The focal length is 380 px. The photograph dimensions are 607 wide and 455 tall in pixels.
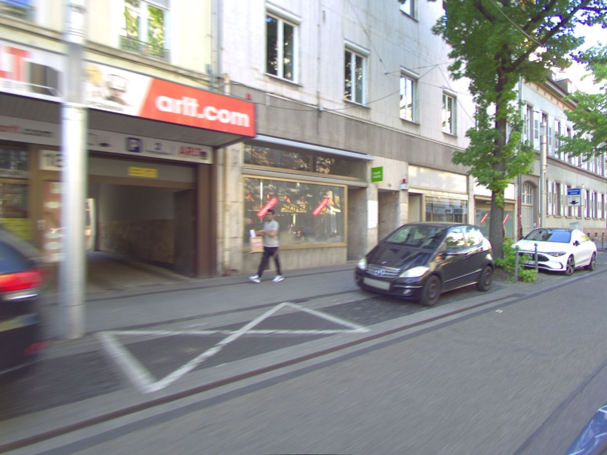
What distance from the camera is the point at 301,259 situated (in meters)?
11.6

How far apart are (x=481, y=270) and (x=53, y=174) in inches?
362

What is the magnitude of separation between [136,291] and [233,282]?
6.86 feet

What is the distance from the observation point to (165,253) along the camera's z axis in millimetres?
11570

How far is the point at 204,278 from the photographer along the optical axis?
9.37 m

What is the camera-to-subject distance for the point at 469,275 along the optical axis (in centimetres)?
854

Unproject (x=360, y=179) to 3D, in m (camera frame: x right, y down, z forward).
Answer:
(2.02, -1.62, 13.29)

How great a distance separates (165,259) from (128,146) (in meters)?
4.26

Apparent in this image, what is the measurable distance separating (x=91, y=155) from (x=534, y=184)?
86.7 ft

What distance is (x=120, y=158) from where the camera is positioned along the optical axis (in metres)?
8.49

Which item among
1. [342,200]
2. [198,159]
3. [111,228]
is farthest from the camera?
[111,228]

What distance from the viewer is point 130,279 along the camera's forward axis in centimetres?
918

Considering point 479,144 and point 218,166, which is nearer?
point 218,166

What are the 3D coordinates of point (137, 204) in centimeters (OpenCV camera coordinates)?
(-596, -78, 1363)

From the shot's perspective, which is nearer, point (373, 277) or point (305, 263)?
point (373, 277)

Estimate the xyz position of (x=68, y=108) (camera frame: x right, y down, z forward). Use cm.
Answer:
(-301, -147, 485)

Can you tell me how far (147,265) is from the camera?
471 inches

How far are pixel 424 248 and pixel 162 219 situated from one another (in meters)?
7.99

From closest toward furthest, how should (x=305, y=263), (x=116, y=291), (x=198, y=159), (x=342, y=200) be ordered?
1. (x=116, y=291)
2. (x=198, y=159)
3. (x=305, y=263)
4. (x=342, y=200)

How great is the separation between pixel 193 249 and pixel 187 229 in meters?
0.57

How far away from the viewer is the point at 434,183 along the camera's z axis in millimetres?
16634

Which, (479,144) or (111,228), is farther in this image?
(111,228)

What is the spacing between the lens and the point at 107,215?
16871 millimetres
